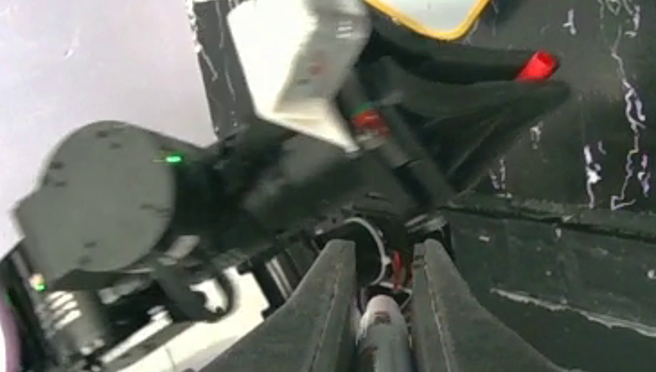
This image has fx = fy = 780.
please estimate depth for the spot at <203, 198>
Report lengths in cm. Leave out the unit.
33.7
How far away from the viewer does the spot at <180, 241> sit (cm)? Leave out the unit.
32.7
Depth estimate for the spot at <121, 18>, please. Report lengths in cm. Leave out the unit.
90.2
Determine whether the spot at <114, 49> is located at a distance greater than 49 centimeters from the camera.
Yes.
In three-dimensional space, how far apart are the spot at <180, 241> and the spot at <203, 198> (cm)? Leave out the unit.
2.2
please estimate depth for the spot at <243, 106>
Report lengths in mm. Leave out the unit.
860
